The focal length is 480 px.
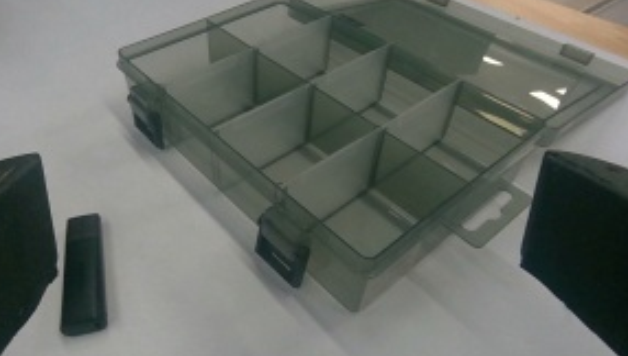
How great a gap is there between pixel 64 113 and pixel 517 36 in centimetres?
32.3

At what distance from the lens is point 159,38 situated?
0.28 meters

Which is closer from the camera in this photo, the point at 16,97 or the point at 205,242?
the point at 205,242

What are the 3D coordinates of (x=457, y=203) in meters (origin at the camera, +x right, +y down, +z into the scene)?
(0.058, 0.010, 0.205)

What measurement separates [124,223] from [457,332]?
6.33 inches

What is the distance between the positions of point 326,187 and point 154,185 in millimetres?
94

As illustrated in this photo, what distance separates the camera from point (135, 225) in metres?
0.23

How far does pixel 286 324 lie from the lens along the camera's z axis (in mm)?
200

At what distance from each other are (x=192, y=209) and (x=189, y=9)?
0.23 meters

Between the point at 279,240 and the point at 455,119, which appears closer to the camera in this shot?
the point at 279,240

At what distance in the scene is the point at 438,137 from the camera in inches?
11.23

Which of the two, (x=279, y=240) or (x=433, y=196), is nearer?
(x=279, y=240)

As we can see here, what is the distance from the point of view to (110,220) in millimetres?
231

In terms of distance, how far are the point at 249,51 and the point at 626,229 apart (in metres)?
0.23

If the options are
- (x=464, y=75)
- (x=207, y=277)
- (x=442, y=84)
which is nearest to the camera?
(x=207, y=277)

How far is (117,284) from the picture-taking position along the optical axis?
20.5 centimetres

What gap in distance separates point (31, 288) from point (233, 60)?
0.698 ft

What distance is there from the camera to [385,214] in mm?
247

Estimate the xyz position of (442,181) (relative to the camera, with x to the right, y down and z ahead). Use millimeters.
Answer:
(56, 1, 219)

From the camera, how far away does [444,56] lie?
36.0cm

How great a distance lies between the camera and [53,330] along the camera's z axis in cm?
18.6

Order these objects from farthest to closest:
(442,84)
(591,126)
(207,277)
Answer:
(591,126) > (442,84) > (207,277)

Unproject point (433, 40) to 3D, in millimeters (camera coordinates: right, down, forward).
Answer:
(89, -103, 373)
